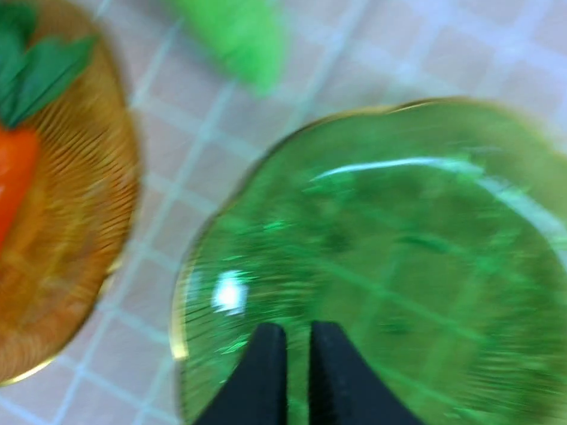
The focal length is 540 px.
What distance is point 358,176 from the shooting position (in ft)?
0.909

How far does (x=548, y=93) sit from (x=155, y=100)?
207 millimetres

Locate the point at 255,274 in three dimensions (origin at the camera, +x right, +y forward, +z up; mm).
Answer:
(-15, 285, -33)

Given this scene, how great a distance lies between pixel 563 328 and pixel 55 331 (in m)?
0.263

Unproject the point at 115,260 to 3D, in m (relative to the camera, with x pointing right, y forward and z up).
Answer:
(-0.093, 0.298, -0.026)

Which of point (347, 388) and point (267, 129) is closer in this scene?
point (347, 388)

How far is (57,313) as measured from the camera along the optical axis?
288 mm

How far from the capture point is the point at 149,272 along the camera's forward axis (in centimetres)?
30.2

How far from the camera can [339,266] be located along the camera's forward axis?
0.934 ft

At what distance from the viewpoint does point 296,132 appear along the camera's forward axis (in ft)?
0.936

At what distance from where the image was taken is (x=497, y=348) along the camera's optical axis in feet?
0.931

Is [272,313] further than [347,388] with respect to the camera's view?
Yes

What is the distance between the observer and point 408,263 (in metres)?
0.287

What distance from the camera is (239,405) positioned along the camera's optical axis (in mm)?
81

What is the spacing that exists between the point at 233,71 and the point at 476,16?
0.424 ft

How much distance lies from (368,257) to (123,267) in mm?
135

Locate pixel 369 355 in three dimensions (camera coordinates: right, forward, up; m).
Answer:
(0.046, 0.288, -0.076)

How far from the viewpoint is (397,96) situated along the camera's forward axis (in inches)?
11.43

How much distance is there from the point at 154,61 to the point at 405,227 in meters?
0.164

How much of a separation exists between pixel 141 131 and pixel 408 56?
14.9cm

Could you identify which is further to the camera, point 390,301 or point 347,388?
point 390,301
